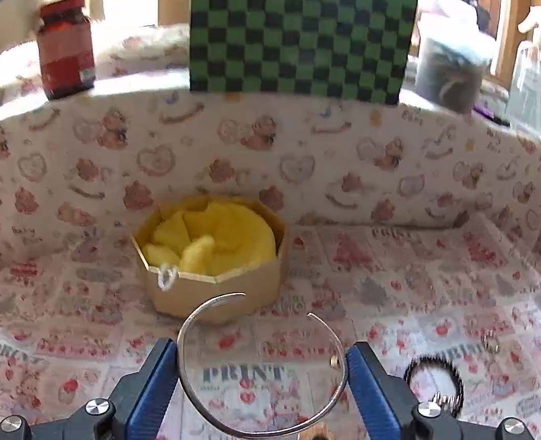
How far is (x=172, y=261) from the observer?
8.70 inches

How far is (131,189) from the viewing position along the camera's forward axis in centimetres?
28.8

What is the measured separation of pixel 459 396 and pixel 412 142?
24.2cm

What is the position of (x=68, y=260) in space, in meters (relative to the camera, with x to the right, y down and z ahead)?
(-0.198, 0.034, 0.263)

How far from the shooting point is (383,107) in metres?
0.275

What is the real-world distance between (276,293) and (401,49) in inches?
8.90

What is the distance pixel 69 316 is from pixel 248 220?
17.5 centimetres

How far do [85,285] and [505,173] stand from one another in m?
0.503

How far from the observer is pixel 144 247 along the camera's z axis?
9.25 inches

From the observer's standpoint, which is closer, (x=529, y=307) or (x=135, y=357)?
(x=135, y=357)

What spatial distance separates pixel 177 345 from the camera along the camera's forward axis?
0.111 metres

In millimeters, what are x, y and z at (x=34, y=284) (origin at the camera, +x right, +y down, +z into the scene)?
(-235, 56, 246)

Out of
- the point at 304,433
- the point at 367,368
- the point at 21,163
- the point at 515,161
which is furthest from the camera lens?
the point at 515,161

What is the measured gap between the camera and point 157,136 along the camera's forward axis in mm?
263

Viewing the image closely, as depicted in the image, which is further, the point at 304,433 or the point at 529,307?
the point at 529,307

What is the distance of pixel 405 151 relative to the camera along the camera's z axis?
30.5 centimetres

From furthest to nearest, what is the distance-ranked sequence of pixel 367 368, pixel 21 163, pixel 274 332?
pixel 21 163 > pixel 274 332 > pixel 367 368

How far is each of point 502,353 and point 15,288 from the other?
1.542 ft

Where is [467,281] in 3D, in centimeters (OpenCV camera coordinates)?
(20.5, 5.7, 27.8)

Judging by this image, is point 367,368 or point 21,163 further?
point 21,163

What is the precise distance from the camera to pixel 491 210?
1.213 ft

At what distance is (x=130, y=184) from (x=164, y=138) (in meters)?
0.060

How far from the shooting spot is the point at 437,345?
0.703 feet
